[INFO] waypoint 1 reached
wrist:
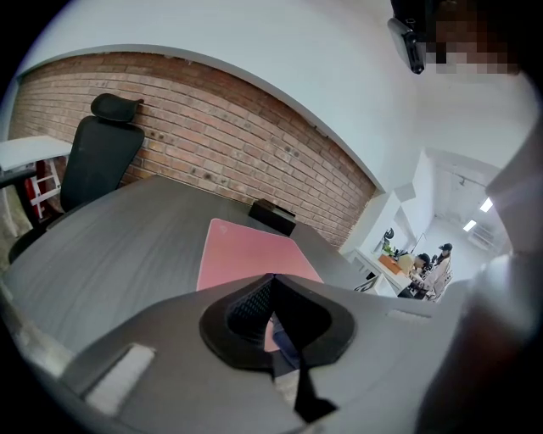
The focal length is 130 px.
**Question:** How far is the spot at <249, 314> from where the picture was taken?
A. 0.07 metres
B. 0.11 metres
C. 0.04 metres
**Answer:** A

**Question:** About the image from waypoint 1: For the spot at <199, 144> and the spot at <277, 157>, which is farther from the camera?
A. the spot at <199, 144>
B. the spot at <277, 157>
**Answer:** B

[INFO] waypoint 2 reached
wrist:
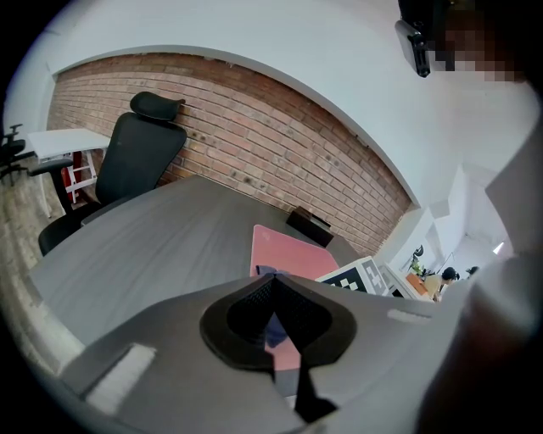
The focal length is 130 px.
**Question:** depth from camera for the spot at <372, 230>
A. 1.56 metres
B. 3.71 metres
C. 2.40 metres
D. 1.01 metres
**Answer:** D

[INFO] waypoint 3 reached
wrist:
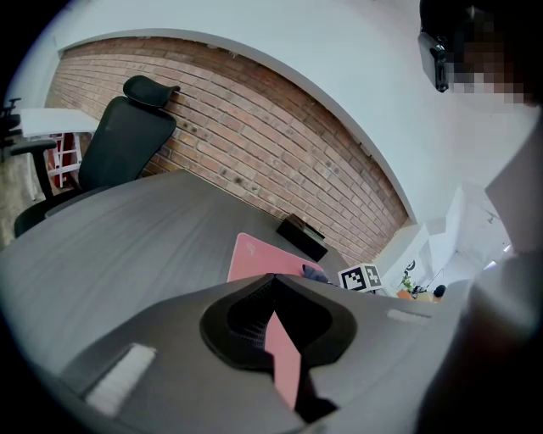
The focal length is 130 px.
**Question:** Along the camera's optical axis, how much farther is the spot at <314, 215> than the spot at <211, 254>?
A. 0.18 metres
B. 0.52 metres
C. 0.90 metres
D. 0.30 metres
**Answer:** B

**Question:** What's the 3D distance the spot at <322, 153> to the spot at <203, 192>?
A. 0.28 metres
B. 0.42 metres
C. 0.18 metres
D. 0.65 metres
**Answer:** D

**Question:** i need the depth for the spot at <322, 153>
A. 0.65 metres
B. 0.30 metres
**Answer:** A

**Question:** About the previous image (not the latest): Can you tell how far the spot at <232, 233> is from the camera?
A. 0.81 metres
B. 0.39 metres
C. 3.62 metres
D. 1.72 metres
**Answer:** B

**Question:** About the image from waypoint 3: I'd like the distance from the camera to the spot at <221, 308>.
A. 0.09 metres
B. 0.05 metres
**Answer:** B

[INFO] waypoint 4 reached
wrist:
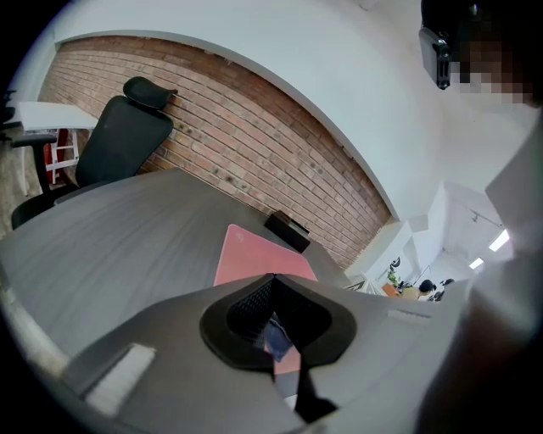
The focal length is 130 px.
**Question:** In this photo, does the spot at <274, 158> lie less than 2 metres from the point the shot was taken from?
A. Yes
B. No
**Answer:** A

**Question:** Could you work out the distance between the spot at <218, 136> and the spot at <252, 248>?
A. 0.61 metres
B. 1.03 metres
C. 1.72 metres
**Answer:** A

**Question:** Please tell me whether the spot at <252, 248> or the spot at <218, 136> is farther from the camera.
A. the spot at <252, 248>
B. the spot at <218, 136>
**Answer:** B

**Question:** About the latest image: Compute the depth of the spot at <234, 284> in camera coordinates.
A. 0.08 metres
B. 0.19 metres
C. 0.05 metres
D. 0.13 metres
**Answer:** A

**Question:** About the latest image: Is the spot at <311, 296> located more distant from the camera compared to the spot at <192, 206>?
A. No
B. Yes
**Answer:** A

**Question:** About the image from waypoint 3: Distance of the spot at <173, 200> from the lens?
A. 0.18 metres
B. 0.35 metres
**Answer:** B

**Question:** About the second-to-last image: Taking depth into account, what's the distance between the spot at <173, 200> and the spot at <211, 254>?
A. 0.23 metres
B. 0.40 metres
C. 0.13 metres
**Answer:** A

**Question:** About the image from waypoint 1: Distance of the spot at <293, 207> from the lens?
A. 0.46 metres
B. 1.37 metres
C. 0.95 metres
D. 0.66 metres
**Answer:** C

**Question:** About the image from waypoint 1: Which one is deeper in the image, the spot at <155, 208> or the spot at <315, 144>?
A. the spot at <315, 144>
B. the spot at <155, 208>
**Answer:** A

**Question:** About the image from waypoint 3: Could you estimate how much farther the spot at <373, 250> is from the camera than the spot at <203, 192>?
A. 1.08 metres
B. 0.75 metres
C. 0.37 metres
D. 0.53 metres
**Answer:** D

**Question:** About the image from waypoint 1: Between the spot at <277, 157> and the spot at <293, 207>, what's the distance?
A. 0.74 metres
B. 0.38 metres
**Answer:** B

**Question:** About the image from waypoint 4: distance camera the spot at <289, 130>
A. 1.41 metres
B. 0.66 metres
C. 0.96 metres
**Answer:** B

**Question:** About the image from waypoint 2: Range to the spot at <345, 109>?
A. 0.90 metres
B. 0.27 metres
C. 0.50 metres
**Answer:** C

